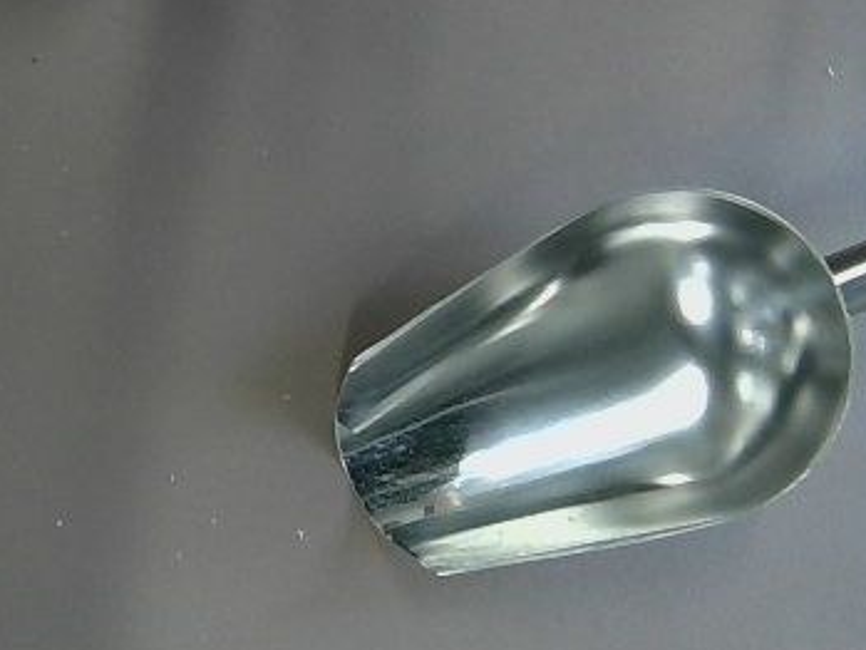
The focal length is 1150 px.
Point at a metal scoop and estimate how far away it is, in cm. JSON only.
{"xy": [616, 378], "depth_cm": 34.4}
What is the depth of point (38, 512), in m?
0.357
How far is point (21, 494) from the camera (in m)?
0.357
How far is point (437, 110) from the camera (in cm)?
36.5
